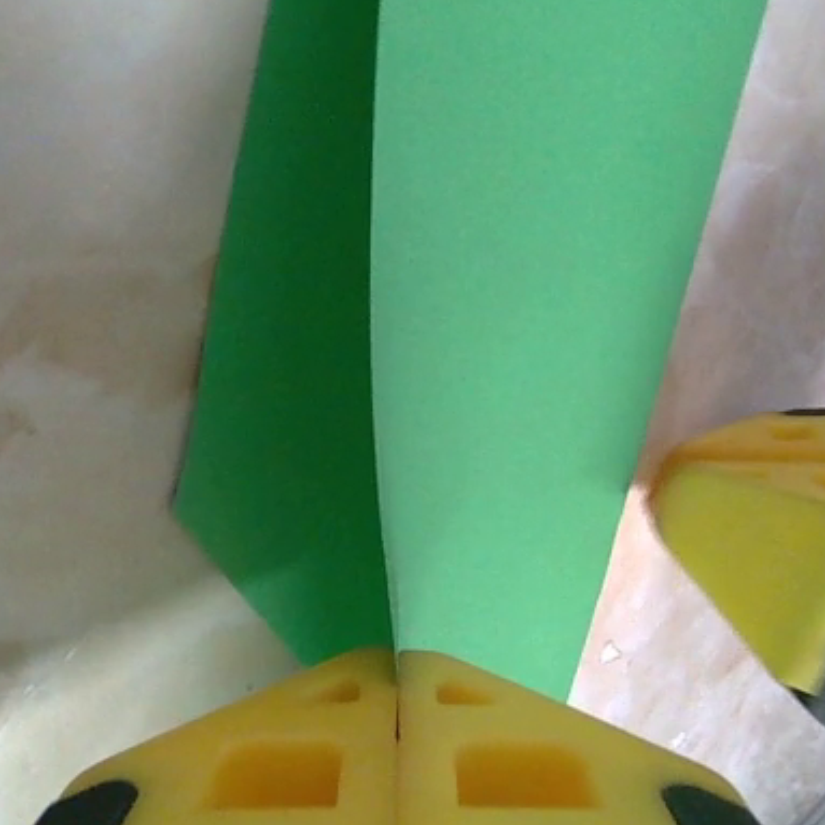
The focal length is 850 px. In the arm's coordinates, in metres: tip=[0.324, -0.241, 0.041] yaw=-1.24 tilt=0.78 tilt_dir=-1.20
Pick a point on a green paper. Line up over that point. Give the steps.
Green paper: at (278, 479)
Going straight down, the gripper lands at: (286, 608)
Gap right in the image ≈ 0.001 m
Gap up in the image ≈ 0.019 m
Image right, in the arm's axes = (cos(yaw), sin(yaw)) = (cos(-1.24), sin(-1.24)) = (0.325, -0.946)
Image up, in the arm's axes = (-sin(yaw), cos(yaw)) = (0.946, 0.325)
Move = gap right * image right + gap up * image up = 0.001 * (0.325, -0.946) + 0.019 * (0.946, 0.325) = (0.018, 0.005) m
Target = tip + move = (0.324, -0.241) + (0.018, 0.005) = (0.342, -0.236) m
Length of the move = sqrt(0.018^2 + 0.005^2) = 0.019 m
Lined up already (within 0.02 m)? 0.019 < 0.02, so yes
